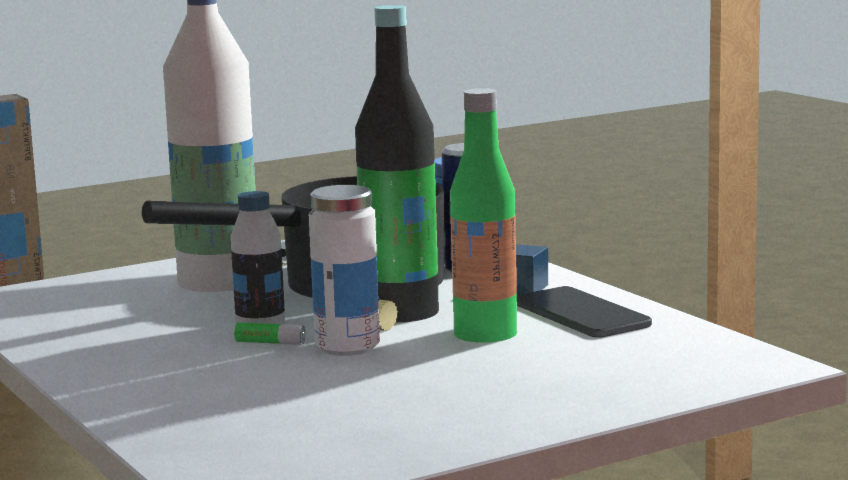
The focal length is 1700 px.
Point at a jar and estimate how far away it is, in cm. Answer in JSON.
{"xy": [344, 270], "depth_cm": 153.3}
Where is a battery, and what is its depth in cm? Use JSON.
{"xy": [270, 333], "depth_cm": 159.1}
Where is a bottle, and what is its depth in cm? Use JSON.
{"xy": [207, 140], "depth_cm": 174.1}
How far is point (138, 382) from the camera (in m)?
1.503
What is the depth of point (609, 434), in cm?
135.2
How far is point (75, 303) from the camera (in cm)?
175.4
